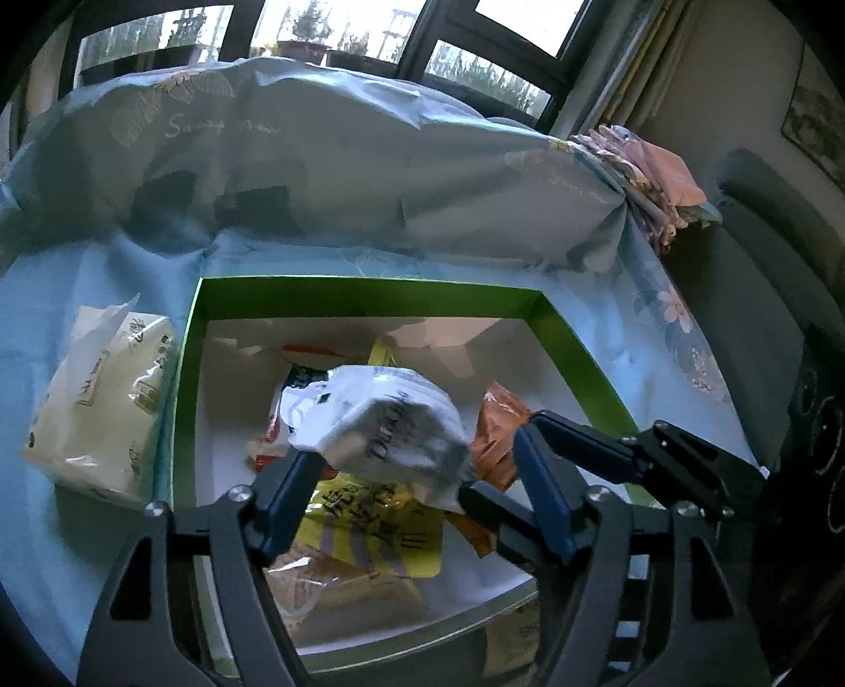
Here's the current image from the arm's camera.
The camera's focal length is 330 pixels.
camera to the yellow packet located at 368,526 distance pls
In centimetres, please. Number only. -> 12.7
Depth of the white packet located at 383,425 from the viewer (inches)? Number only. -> 4.5
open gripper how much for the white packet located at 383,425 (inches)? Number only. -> 2.5
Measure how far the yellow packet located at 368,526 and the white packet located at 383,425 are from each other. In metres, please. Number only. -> 0.054
